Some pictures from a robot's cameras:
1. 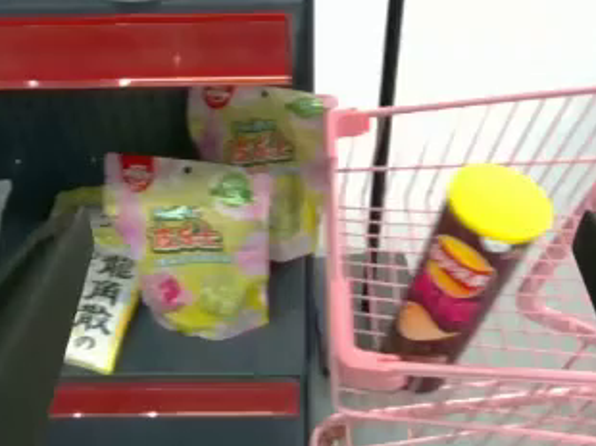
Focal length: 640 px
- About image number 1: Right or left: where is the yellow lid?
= right
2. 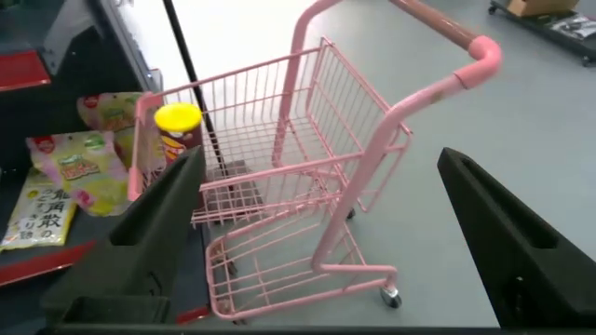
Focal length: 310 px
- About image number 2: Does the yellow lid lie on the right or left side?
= left
